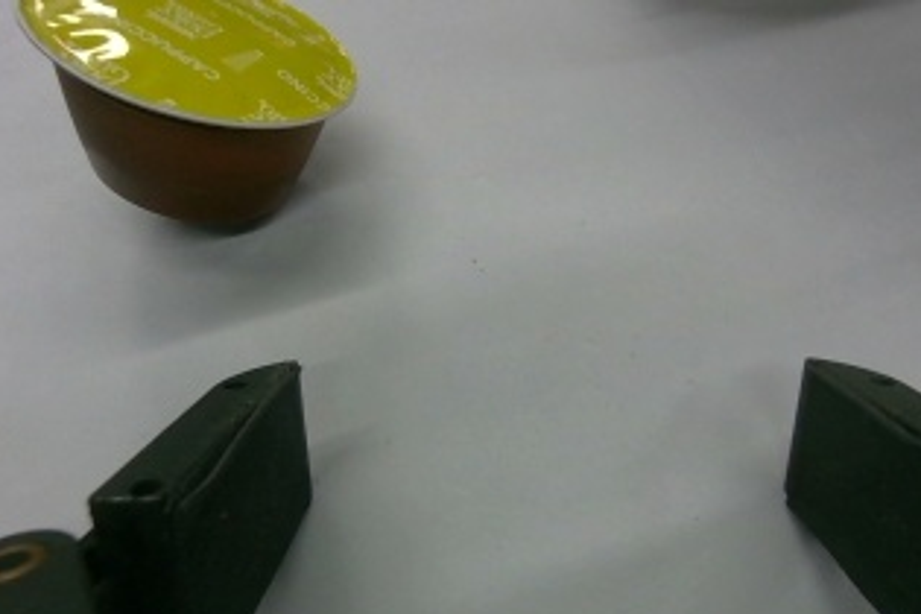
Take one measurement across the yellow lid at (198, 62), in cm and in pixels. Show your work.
Actual span ≈ 5.0 cm
Edges: (57, 62), (352, 62)
Span in pixels = 352 − 57 = 295 px
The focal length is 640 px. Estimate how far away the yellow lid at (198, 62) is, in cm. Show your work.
Depth = focal length × actual span ÷ span in pixels = 640 × 5.0 ÷ 295 = 10.8 cm
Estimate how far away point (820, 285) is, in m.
0.124
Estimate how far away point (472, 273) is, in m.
0.124
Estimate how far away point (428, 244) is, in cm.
12.8
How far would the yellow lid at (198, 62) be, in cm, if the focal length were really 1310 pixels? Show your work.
Depth = focal length × actual span ÷ span in pixels = 1310 × 5.0 ÷ 295 = 22.2 cm
